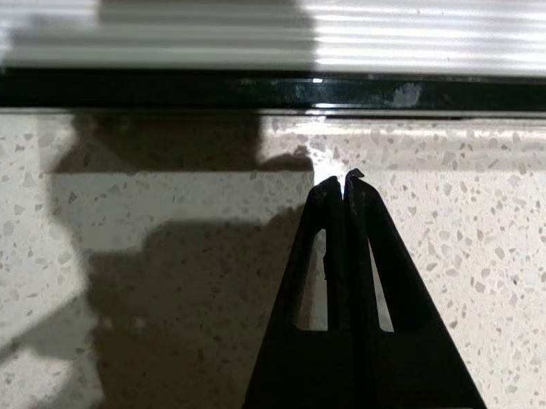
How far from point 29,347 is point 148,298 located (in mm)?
51

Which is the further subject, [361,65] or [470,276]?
[470,276]

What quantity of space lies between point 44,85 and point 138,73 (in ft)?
0.080

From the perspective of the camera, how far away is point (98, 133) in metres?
0.185

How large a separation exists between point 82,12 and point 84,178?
0.268 ft

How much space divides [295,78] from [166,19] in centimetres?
3.7

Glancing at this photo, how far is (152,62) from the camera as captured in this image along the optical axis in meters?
0.122

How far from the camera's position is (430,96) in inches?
4.86

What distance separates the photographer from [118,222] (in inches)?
7.44

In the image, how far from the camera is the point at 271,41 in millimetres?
122

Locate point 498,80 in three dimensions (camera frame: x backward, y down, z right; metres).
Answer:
(-0.124, -0.035, 0.064)

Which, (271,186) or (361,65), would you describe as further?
(271,186)

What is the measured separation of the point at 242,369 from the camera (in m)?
0.193

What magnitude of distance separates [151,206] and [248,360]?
0.077 m

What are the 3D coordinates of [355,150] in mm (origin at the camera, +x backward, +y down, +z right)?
(-192, -23, 35)

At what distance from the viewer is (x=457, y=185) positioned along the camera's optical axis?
0.197 m

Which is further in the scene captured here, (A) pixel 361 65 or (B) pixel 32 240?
(B) pixel 32 240

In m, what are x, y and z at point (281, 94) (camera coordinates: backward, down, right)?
(-0.123, -0.030, 0.002)

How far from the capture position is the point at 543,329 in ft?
0.666

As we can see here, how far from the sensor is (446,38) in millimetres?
123

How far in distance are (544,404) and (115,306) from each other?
204mm
